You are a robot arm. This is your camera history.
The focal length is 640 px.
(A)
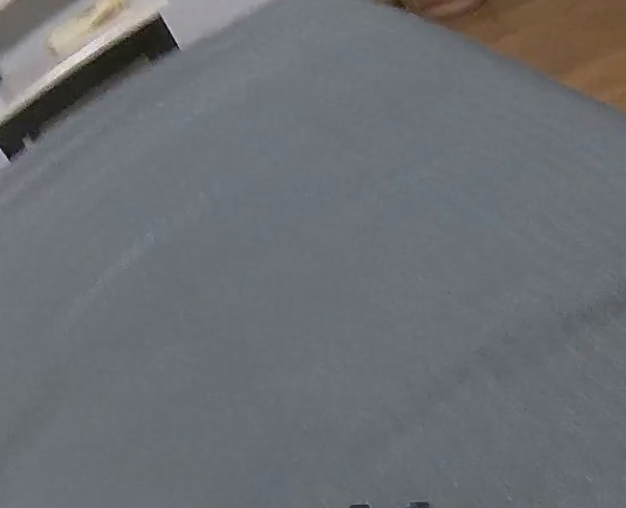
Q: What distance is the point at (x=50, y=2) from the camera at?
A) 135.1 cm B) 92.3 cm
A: A) 135.1 cm
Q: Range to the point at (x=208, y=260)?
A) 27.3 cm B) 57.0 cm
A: A) 27.3 cm
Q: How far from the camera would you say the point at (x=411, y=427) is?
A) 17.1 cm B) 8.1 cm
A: A) 17.1 cm
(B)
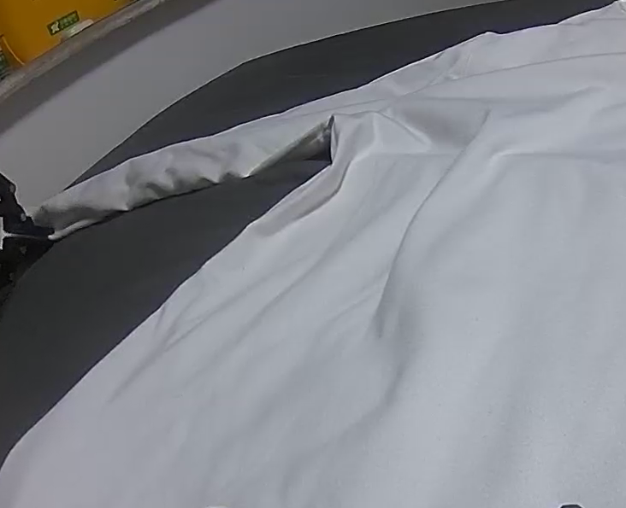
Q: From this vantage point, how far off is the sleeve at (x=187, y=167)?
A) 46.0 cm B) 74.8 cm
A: A) 46.0 cm
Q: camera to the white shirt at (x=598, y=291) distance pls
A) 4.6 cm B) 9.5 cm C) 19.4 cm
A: C) 19.4 cm
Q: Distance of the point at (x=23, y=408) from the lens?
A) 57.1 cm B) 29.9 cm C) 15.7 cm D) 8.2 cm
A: B) 29.9 cm
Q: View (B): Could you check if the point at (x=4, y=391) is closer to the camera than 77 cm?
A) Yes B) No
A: A) Yes
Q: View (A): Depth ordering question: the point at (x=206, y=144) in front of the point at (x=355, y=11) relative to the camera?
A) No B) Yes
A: B) Yes
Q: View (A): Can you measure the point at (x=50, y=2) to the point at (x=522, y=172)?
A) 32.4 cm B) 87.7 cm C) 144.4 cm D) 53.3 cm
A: C) 144.4 cm
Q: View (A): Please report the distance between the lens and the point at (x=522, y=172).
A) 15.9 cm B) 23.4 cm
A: B) 23.4 cm
